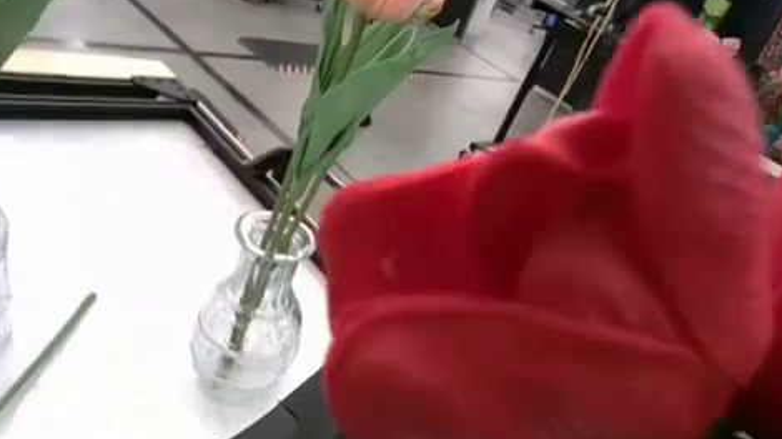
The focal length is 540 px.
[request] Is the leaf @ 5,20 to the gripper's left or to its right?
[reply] I'm going with left.
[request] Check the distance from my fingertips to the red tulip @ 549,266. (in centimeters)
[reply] About 6.0 cm.
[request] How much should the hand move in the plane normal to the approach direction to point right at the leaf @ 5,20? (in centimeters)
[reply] It's 18.7 cm left and 7.5 cm up in the gripper's frame.
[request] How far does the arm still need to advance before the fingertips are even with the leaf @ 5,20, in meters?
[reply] 0.162 m forward.
